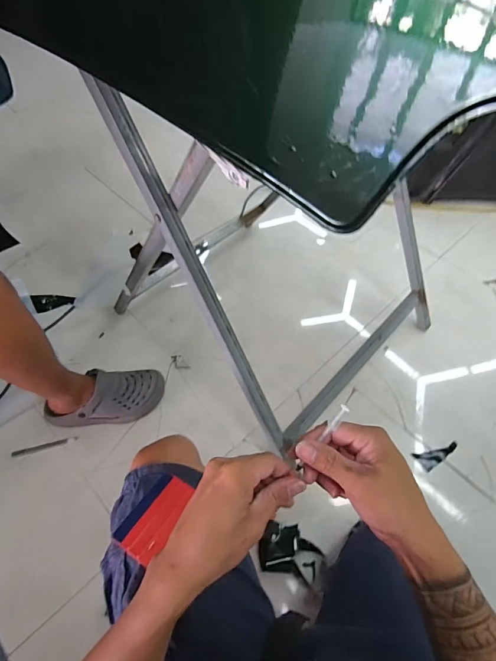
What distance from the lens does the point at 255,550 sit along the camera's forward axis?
0.731 m

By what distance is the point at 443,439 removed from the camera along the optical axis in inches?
35.01

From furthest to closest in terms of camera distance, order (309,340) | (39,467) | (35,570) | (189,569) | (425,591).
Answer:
(309,340) > (39,467) > (35,570) > (425,591) > (189,569)

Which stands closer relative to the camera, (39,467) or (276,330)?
(39,467)

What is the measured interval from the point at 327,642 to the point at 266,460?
1.079ft

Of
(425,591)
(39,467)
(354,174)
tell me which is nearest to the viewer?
(425,591)

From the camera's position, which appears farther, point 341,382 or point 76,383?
point 341,382

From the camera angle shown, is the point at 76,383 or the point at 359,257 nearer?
the point at 76,383

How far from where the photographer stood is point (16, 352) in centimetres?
60.7

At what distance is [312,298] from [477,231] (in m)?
0.637

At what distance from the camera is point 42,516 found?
0.776m

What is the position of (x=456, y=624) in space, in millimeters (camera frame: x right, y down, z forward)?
(156, 221, 286)

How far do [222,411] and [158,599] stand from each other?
2.034ft

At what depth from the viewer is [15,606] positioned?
68.4 centimetres

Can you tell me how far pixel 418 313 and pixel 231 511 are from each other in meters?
0.933

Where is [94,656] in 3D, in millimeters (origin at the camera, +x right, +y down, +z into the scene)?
(-113, 239, 280)

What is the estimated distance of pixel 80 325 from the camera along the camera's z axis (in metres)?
1.042

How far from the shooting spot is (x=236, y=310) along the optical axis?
3.513 ft

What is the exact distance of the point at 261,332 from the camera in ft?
3.494

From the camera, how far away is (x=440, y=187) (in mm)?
1424

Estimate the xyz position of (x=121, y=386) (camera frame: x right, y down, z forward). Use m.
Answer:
(-0.288, 0.129, 0.871)

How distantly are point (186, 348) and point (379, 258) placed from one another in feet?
2.106

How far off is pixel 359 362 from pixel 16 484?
0.786 m
